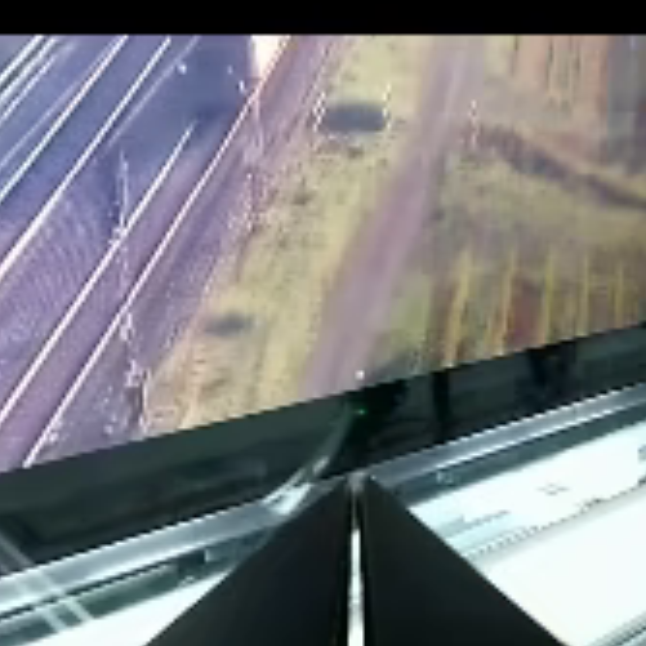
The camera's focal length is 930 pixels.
<question>The spot at pixel (x=388, y=176) and the spot at pixel (x=121, y=381): distance (cm)?</question>
<answer>14.3 centimeters</answer>
<question>From the camera's point of view, is the spot at pixel (x=272, y=125) more than 50 centimeters away? (yes/no)</question>
<answer>No</answer>
<question>What distance is the spot at pixel (x=268, y=319) from the camera at (cm)?</question>
<answer>35.8 centimeters</answer>
<question>So how far away from us is the spot at pixel (x=152, y=241) in this picture (cm)?</question>
<answer>32.5 centimeters</answer>
<question>If I'm looking through this camera, how far away is the spot at pixel (x=350, y=102) (cm)?</question>
<answer>37.2 centimeters</answer>
<question>Between the spot at pixel (x=388, y=176) and the spot at pixel (x=121, y=381), which is at greater depth?</question>
<answer>The spot at pixel (x=388, y=176)</answer>
<question>Along the viewing direction, how far away is the spot at pixel (x=253, y=183) (cm)?</question>
<answer>34.8 centimeters</answer>
<question>What's the distance between the spot at pixel (x=350, y=102) and the spot at pixel (x=272, y=125) (cm)?</question>
<answer>3.9 centimeters</answer>
